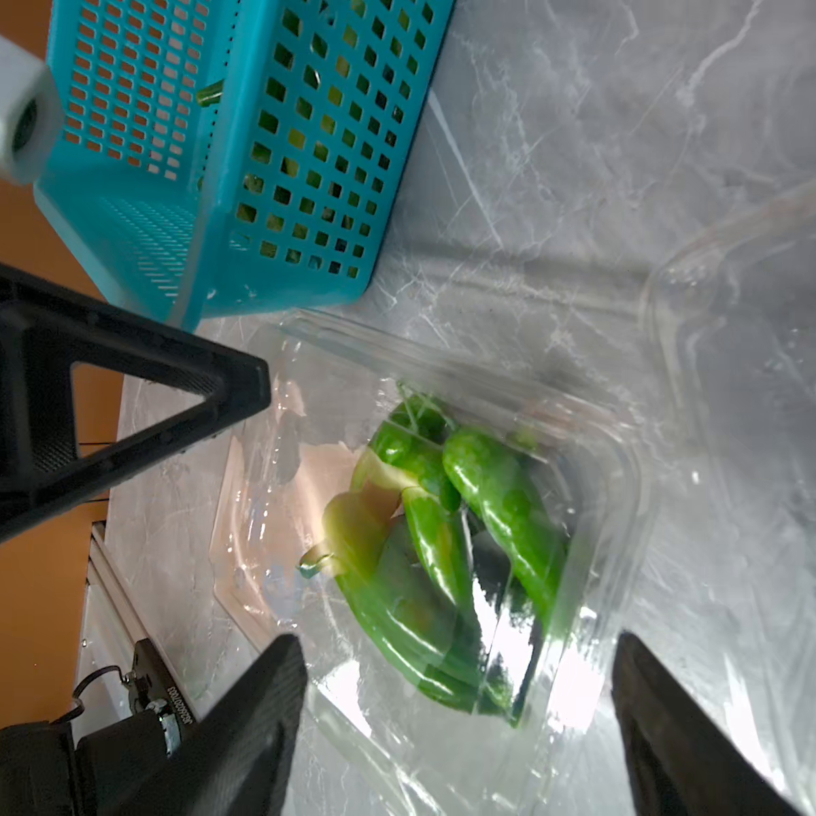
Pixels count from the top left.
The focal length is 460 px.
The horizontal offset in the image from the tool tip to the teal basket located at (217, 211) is 3.5 in to the left.
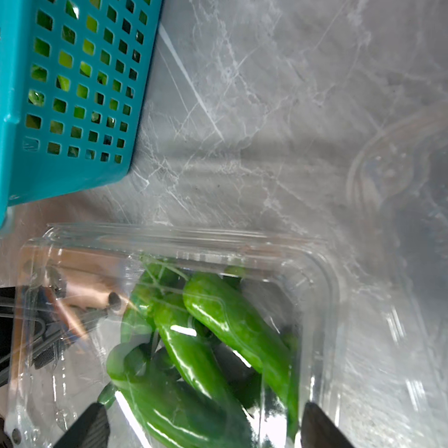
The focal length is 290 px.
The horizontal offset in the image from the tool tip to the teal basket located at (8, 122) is 3.5 in to the left.
